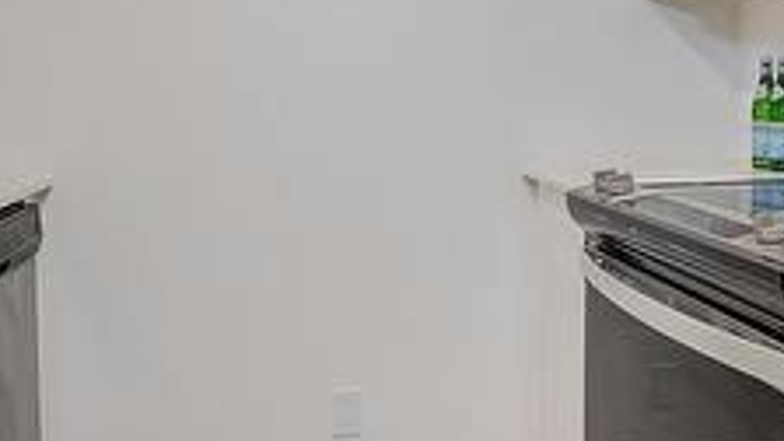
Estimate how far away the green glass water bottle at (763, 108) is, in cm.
232.3
